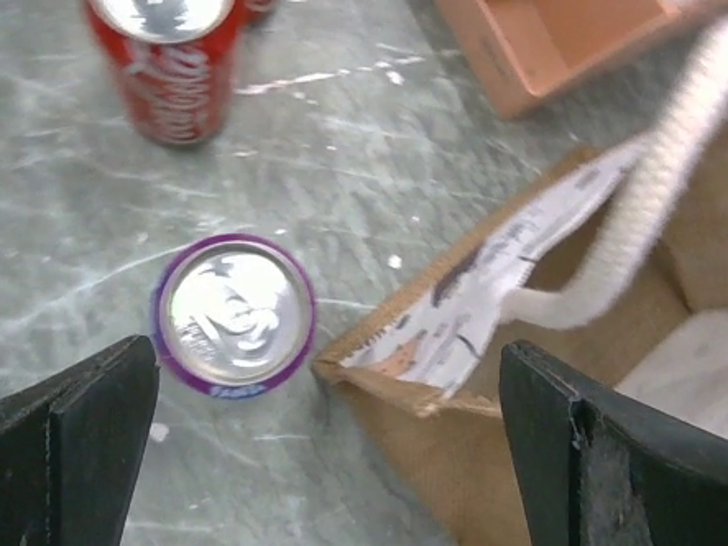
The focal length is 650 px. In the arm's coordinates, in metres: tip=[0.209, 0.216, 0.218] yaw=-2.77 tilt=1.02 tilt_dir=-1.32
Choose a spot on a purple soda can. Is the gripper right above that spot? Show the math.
Purple soda can: pixel (234, 318)
Spot straight below the gripper: (291, 348)
Error right in the image: about -0.023 m
Error up in the image: about 0.011 m
Image right, in the arm's axes = (cos(yaw), sin(yaw)) = (cos(-2.77), sin(-2.77)) = (-0.932, -0.363)
Image up, in the arm's axes = (-sin(yaw), cos(yaw)) = (0.363, -0.932)
Move = error right * image right + error up * image up = -0.023 * (-0.932, -0.363) + 0.011 * (0.363, -0.932) = (0.025, -0.002) m
Goal = tip + move = (0.209, 0.216) + (0.025, -0.002) = (0.234, 0.214) m
Length of the move = sqrt(0.025^2 + (-0.002)^2) = 0.025 m
Lined up (within 0.02 m)? 0.025 >= 0.02, so no
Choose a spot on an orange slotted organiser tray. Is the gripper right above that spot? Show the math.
Orange slotted organiser tray: pixel (554, 13)
Spot straight below the gripper: (291, 348)
Error right in the image: about 0.170 m
Error up in the image: about 0.207 m
Image right, in the arm's axes = (cos(yaw), sin(yaw)) = (cos(-2.77), sin(-2.77)) = (-0.932, -0.363)
Image up, in the arm's axes = (-sin(yaw), cos(yaw)) = (0.363, -0.932)
Move = error right * image right + error up * image up = 0.170 * (-0.932, -0.363) + 0.207 * (0.363, -0.932) = (-0.083, -0.255) m
Goal = tip + move = (0.209, 0.216) + (-0.083, -0.255) = (0.126, -0.039) m
Length of the move = sqrt((-0.083)^2 + (-0.255)^2) = 0.268 m
Lined up (within 0.02 m)? 0.268 >= 0.02, so no
